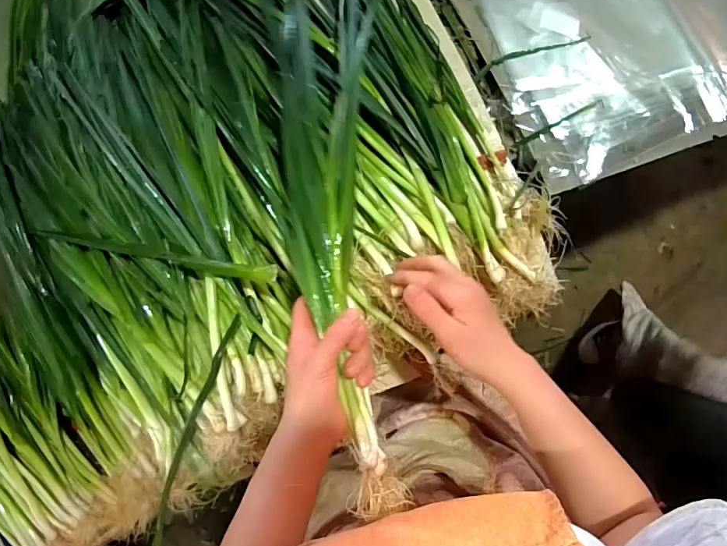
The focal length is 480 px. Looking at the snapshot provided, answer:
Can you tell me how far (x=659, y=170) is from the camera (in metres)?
1.250

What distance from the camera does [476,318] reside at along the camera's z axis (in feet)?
1.314

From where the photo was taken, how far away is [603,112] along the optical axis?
0.553 meters

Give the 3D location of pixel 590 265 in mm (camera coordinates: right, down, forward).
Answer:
(673, -32, 1319)

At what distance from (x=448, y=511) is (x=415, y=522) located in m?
0.025

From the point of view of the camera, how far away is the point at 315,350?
1.234 ft

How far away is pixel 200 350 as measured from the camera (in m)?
0.498

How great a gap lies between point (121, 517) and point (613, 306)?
4.299 feet

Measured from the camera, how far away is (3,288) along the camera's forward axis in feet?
1.661

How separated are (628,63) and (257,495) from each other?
688 mm

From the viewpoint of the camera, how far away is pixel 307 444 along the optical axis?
36.8cm

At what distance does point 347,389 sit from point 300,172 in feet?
0.628

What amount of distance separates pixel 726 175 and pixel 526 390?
1505mm

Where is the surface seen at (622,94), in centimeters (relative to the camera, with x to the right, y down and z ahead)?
(34.8, -24.9, 55.3)

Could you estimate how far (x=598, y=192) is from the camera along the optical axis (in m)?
1.592

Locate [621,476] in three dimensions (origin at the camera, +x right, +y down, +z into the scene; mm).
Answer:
(232, 175, 357)

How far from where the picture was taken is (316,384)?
367 mm
